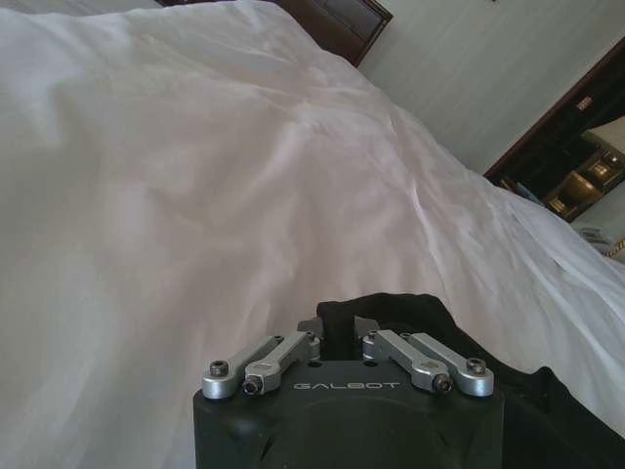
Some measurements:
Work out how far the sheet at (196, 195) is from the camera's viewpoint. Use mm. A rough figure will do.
255

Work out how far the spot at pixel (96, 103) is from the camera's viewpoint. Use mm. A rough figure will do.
245

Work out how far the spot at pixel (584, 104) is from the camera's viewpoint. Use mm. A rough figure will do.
2998

